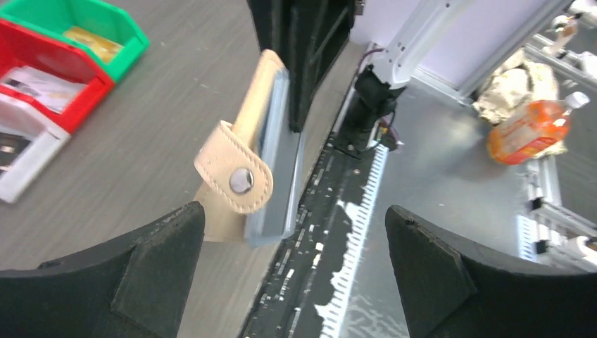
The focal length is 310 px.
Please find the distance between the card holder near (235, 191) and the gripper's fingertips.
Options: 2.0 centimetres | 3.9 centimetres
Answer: 3.9 centimetres
